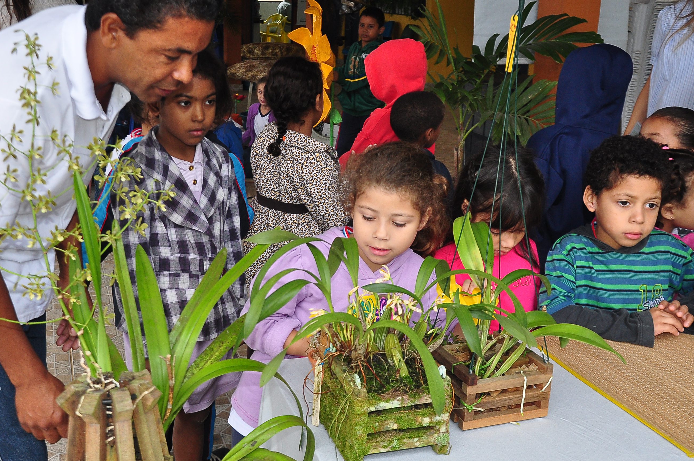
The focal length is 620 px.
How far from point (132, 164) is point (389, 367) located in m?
0.52

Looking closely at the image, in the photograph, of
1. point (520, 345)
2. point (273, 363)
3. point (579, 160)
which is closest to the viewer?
point (273, 363)

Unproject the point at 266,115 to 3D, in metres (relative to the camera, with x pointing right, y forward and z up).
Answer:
(-0.50, 3.78, 0.71)

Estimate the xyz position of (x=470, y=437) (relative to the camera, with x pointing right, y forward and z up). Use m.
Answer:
(0.21, 1.05, -0.35)

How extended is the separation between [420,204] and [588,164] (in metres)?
0.67

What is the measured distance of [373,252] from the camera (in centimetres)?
145

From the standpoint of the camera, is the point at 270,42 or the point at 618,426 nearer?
the point at 618,426

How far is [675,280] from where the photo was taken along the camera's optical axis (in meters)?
1.73

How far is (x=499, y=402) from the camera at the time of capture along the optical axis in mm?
1073

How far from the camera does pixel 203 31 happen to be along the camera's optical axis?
3.30 feet

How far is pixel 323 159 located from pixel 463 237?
1.19 metres

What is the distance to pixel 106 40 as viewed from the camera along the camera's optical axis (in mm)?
978

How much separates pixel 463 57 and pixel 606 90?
1212mm

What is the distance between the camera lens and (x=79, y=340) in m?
0.81

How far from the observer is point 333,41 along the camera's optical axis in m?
6.01

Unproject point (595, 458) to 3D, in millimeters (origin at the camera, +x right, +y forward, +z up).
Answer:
(398, 1013, -364)

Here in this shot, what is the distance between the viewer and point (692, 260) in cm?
174

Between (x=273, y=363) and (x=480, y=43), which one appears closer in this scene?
(x=273, y=363)

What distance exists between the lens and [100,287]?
874mm

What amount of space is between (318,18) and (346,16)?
6.23m

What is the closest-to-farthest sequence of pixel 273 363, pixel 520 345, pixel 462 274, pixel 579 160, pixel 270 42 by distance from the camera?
pixel 273 363 < pixel 520 345 < pixel 462 274 < pixel 579 160 < pixel 270 42

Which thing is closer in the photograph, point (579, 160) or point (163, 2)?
point (163, 2)

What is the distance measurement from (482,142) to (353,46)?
52.4 inches
